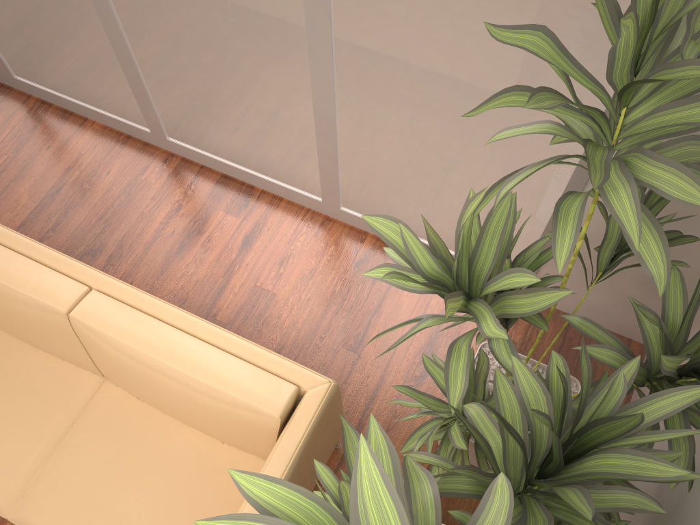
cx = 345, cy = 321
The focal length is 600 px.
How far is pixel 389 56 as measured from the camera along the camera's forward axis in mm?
2017

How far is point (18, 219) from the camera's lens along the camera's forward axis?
3.13 metres

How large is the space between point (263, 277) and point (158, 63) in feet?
3.46

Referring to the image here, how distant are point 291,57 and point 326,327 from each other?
1.18 meters

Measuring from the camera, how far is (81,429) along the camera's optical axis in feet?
7.38

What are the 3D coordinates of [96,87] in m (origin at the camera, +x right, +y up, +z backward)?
(-1.26, 1.19, -3.06)

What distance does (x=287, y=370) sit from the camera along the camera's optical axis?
1914mm

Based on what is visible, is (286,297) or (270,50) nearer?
(270,50)

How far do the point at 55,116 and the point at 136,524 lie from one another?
2466 mm

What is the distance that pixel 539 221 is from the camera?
2.38 m

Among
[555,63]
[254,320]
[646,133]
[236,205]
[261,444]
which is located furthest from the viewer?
[236,205]

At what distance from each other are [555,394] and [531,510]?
0.27 metres

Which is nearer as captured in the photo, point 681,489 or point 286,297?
point 681,489

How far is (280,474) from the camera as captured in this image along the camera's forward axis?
5.85 feet

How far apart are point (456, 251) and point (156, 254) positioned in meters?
2.09

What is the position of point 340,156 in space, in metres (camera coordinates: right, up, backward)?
(-0.02, 0.71, -2.61)

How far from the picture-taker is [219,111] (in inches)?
108

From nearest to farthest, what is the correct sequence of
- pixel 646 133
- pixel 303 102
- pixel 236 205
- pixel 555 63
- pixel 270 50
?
1. pixel 555 63
2. pixel 646 133
3. pixel 270 50
4. pixel 303 102
5. pixel 236 205

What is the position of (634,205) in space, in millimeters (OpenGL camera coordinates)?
(541, 217, -1132)

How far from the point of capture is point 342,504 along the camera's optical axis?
1.19 meters

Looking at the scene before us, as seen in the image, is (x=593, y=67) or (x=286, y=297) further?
(x=286, y=297)

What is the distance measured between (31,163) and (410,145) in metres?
2.18

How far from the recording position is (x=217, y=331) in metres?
1.98
